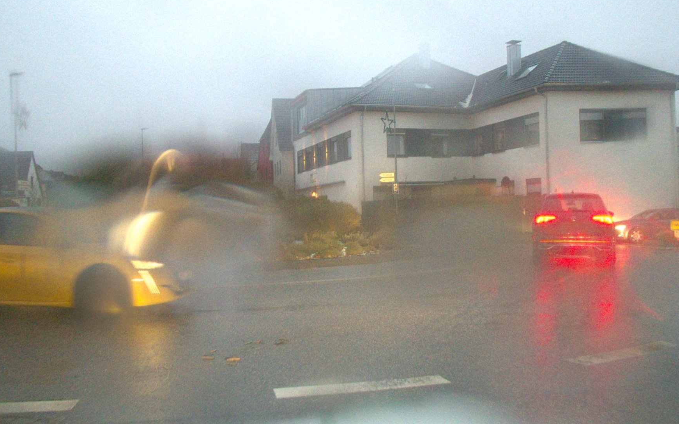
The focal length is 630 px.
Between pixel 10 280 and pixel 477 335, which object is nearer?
pixel 477 335

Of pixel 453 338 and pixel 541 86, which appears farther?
pixel 541 86

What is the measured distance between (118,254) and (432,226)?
89.1 ft

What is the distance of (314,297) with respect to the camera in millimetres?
9981

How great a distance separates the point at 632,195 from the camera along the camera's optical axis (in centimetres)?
3356

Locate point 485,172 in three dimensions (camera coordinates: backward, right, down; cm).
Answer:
(-3921, 912, -237)

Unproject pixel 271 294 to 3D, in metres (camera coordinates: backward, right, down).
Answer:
(-10.20, -1.10, 1.28)

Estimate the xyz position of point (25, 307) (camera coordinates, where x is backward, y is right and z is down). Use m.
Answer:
(-8.26, -4.10, 1.18)

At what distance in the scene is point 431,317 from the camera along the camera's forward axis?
8155mm

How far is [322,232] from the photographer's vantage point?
50.3 ft

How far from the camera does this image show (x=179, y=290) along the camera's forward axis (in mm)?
9053

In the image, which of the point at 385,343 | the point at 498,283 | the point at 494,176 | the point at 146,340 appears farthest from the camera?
the point at 494,176

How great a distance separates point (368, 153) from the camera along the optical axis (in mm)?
38429

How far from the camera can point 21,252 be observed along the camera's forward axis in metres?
8.28

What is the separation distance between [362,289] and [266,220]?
7.09 m

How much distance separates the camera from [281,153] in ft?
189

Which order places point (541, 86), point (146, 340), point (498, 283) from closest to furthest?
point (146, 340), point (498, 283), point (541, 86)

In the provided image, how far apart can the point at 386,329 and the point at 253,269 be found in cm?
617

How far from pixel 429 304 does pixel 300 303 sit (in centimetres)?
188

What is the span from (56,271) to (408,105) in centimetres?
3238

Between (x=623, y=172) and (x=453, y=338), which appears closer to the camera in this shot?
(x=453, y=338)

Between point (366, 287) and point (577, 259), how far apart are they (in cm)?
535

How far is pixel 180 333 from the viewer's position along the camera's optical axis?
24.3 feet
